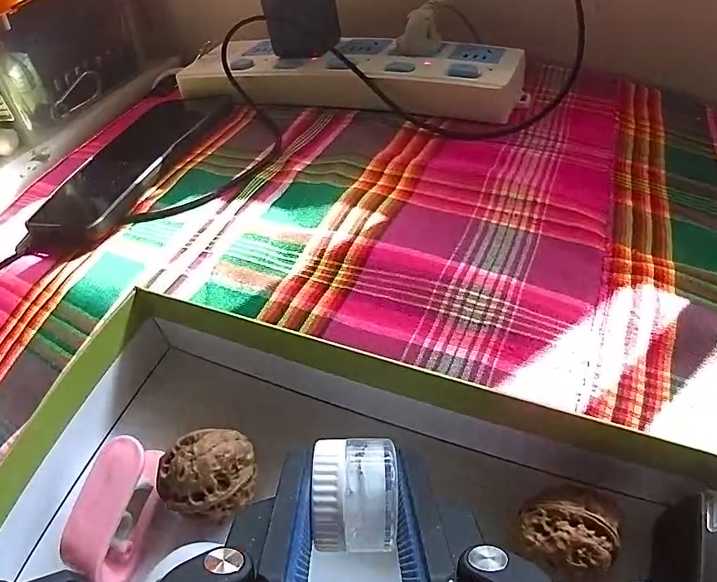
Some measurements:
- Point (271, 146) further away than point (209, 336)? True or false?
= true
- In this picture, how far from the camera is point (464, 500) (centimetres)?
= 14.0
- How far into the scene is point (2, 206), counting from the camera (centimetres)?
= 32.9
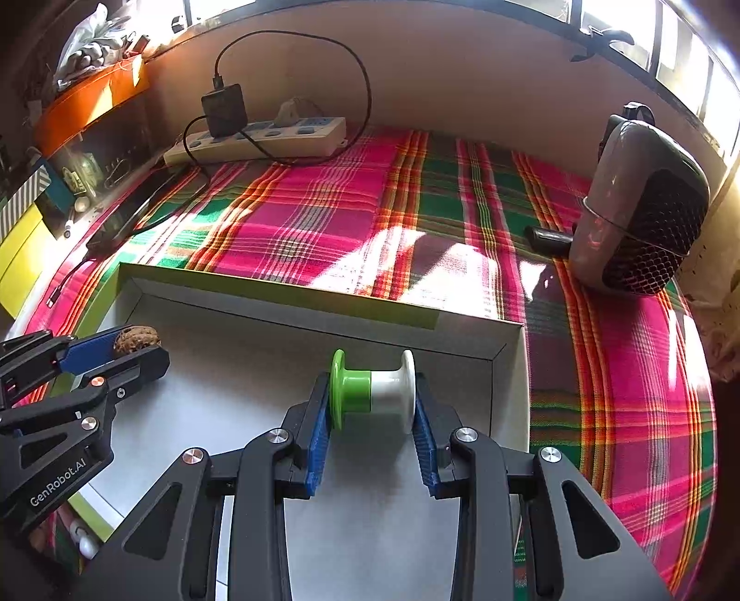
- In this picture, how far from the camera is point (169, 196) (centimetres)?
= 25.0
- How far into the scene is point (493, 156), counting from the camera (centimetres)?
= 29.0
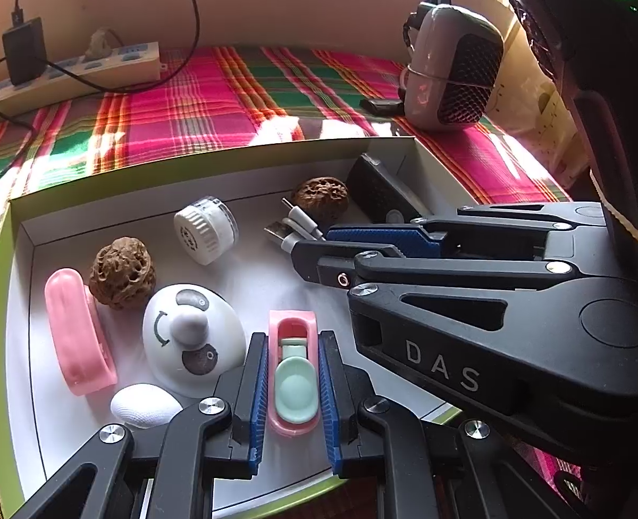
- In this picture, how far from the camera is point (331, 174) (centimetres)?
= 19.4
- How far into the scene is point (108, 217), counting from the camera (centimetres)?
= 14.0
